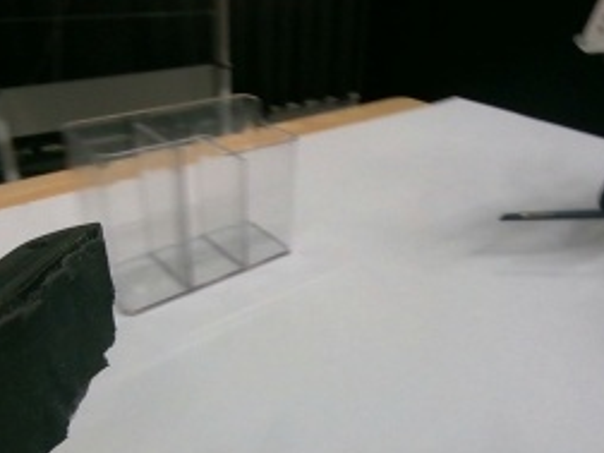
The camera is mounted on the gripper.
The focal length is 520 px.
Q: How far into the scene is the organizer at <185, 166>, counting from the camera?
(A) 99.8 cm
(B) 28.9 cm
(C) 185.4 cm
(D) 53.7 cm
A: (B) 28.9 cm
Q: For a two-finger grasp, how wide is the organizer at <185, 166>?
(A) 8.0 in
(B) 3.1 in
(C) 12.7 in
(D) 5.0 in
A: (D) 5.0 in
